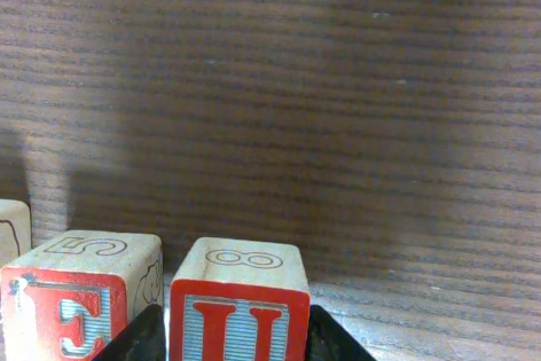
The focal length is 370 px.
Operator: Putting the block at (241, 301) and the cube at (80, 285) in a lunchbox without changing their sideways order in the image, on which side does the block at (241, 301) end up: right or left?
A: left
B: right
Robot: B
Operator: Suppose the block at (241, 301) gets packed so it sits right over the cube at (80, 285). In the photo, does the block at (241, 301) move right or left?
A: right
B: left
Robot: B
